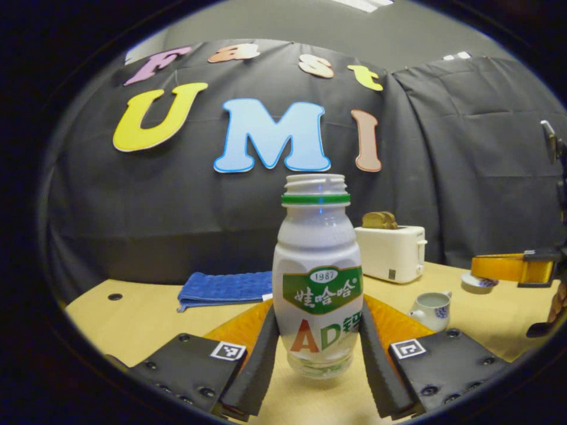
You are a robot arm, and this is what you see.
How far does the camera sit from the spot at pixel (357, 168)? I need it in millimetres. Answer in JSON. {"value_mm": 693}
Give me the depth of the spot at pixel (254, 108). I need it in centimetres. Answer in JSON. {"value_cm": 59.2}
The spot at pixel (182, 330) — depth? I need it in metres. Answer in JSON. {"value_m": 0.265}
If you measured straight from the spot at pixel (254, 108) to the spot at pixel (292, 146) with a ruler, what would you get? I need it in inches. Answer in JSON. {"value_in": 8.7}
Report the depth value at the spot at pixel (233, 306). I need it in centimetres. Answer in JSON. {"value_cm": 39.3}
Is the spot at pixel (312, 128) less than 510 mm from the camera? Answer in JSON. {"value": false}
